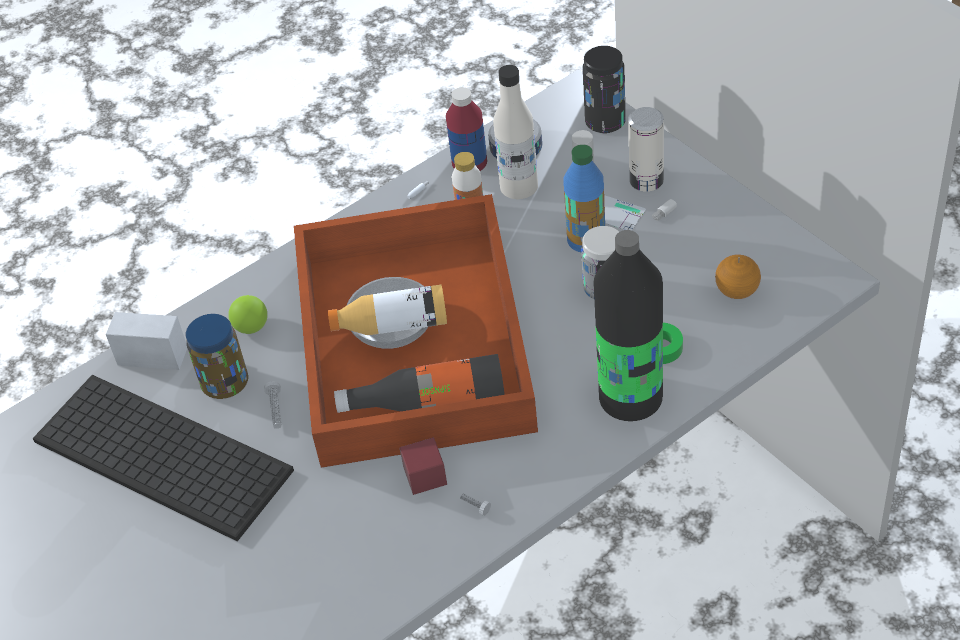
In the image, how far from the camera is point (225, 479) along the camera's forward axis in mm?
2171

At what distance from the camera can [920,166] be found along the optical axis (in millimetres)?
2274

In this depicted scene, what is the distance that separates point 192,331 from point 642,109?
749 mm

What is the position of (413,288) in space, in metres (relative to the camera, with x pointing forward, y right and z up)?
(2.275, -0.094, 0.044)

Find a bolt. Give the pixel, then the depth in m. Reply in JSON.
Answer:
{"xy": [480, 505], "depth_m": 2.113}

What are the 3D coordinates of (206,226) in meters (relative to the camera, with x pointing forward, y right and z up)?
(3.620, -0.615, 0.210)

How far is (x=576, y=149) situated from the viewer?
7.578ft

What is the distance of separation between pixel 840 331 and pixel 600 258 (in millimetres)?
578

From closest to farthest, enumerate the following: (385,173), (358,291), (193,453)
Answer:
(193,453) → (358,291) → (385,173)

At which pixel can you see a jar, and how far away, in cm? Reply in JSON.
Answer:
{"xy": [216, 356], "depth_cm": 221.6}

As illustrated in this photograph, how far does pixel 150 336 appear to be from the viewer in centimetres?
228.5

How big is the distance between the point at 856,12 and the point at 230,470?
106.0 cm

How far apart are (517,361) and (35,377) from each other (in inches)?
60.12

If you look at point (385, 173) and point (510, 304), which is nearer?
point (510, 304)

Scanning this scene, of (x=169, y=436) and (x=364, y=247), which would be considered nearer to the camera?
(x=169, y=436)

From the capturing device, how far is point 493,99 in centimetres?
382.8

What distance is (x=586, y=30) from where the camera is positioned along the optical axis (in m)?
3.97

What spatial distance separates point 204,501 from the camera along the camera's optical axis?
7.052 ft

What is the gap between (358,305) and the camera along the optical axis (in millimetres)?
2253
